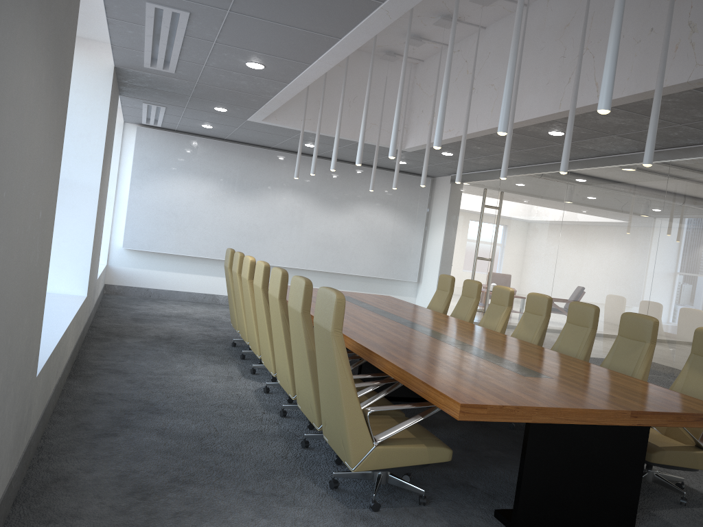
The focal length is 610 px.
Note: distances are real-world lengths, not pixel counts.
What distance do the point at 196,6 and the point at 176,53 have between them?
1.63 m

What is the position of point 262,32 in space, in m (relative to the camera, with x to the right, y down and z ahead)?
(-0.81, -2.09, 5.52)

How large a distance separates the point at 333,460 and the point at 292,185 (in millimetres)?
9161

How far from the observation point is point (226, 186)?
12827mm

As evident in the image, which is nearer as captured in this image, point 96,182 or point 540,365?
point 540,365

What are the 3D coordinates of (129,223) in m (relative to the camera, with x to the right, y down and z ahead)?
(-4.47, -0.81, 12.26)

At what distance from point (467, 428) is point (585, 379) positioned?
5.62 ft

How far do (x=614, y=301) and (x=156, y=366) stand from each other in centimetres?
625

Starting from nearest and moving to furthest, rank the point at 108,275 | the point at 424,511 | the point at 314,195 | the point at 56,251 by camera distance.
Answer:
1. the point at 424,511
2. the point at 56,251
3. the point at 108,275
4. the point at 314,195

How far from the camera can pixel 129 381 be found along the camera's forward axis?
6279 mm

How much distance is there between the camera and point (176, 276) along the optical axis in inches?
506

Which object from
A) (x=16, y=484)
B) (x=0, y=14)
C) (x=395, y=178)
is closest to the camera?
(x=0, y=14)

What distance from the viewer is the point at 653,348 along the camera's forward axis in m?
5.82

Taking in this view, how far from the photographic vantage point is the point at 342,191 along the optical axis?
13.7 meters

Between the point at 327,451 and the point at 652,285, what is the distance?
535 cm

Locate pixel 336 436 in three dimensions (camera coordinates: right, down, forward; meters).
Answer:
(-0.11, 1.18, 4.14)

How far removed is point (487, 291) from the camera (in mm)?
11785

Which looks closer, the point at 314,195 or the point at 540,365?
the point at 540,365

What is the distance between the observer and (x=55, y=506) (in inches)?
138

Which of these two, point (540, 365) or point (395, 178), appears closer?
point (540, 365)

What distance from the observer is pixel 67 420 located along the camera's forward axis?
491 centimetres

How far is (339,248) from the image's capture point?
542 inches

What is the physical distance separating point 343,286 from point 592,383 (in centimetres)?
963
